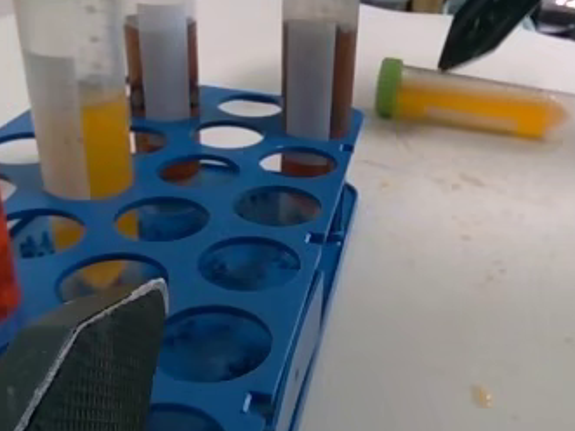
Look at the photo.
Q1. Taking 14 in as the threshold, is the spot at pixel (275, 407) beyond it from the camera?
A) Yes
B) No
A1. B)

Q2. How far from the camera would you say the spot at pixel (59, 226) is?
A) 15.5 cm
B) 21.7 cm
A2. B)

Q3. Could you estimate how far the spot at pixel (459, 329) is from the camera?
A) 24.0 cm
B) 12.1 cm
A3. A)

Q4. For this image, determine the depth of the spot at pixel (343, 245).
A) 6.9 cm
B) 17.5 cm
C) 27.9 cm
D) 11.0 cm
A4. C)

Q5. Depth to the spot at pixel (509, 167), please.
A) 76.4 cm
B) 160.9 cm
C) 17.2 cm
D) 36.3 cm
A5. D)

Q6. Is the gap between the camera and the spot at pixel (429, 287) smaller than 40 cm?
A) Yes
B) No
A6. A)

